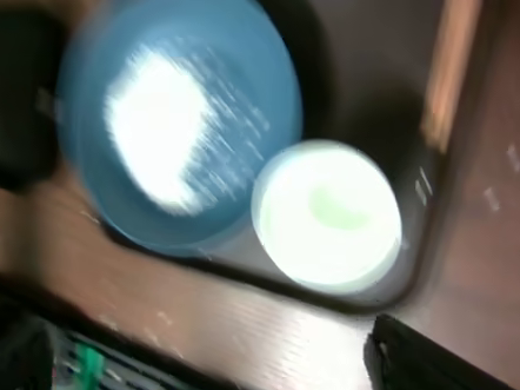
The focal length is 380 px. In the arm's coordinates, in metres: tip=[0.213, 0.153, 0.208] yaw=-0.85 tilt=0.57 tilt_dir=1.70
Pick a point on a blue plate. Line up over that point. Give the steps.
Blue plate: at (265, 71)
Where the gripper would land: (341, 225)
Gap right in the image ~ -0.058 m
Gap up in the image ~ 0.115 m
Image right, in the arm's axes = (cos(yaw), sin(yaw)) = (cos(-0.85), sin(-0.85)) = (0.660, -0.751)
Image up, in the arm's axes = (-sin(yaw), cos(yaw)) = (0.751, 0.660)
Move = gap right * image right + gap up * image up = -0.058 * (0.660, -0.751) + 0.115 * (0.751, 0.660) = (0.048, 0.119) m
Goal = tip + move = (0.213, 0.153) + (0.048, 0.119) = (0.261, 0.272) m
Length of the move = sqrt(0.048**2 + 0.119**2) = 0.128 m
Already lined up (within 0.02 m)? 0.128 >= 0.02, so no
